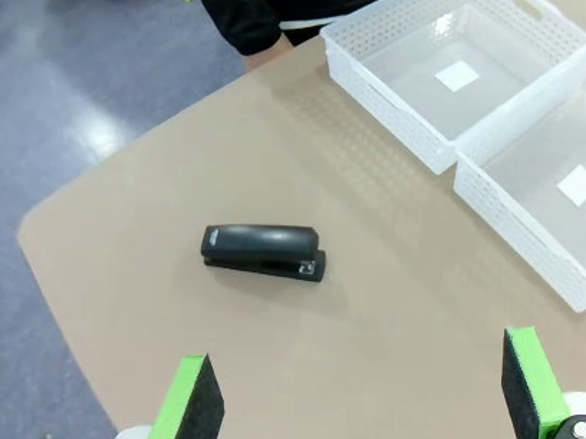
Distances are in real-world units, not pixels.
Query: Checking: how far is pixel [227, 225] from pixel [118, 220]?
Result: 14.2 cm.
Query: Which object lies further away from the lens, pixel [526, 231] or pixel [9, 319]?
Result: Pixel [9, 319].
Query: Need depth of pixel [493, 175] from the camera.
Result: 55.8 cm.
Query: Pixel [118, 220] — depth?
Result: 55.5 cm.
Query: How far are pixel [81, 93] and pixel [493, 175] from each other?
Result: 178.4 cm.
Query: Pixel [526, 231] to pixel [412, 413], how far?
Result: 20.5 cm.
